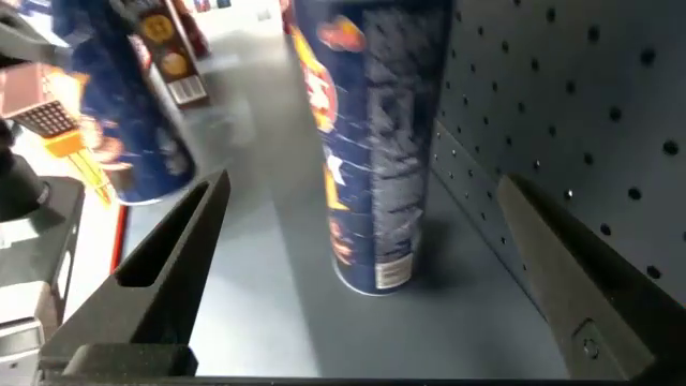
Question: which of the spot at pixel [497, 252] and the held can seen at [118, 107] does the camera see from farther away
Tell me briefly.
Answer: The more distant is the spot at pixel [497, 252].

Question: please estimate depth for the spot at pixel [374, 86]
Tell me briefly.
Answer: 14.1 centimetres or so.

Question: Is the separation between the spot at pixel [61, 220] and the camera under 40 centimetres?
Answer: No.

Question: Compute the depth of the spot at pixel [533, 228] in camera coordinates. Tell me briefly.
Answer: Approximately 9.9 centimetres.

Question: The held can seen at [118, 107] from the spot at pixel [374, 86], distance? Tell me briefly.
Answer: Around 18.3 centimetres.

Question: What depth would a depth sensor at the camera report for the spot at pixel [455, 339]? Tell me briefly.
Answer: Roughly 24.1 centimetres from the viewpoint.

Question: Which is nearer to us in this shot, the spot at pixel [424, 261] or the spot at pixel [100, 124]? Tell me briefly.
Answer: It looks like the spot at pixel [100, 124] is nearer.

